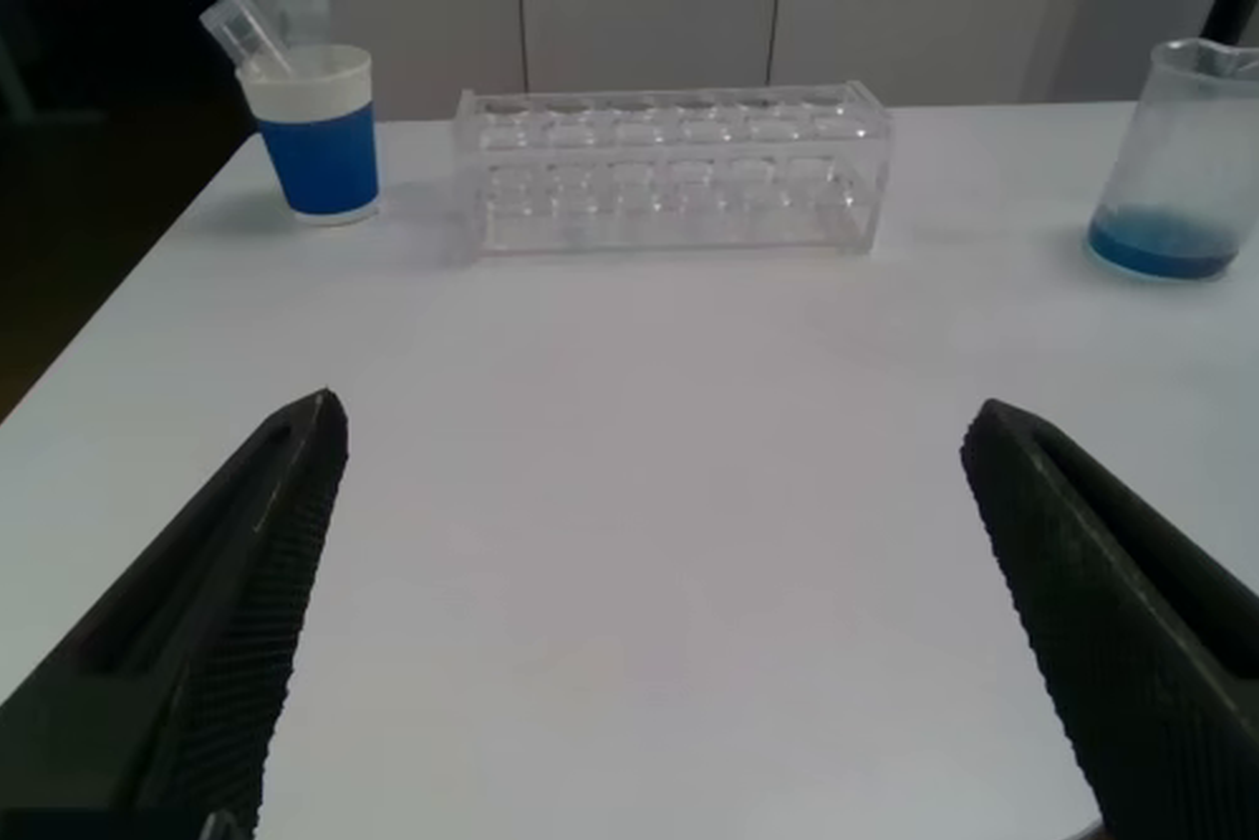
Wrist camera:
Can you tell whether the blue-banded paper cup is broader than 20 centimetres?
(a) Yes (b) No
b
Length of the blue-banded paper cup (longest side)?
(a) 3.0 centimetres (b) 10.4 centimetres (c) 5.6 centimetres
b
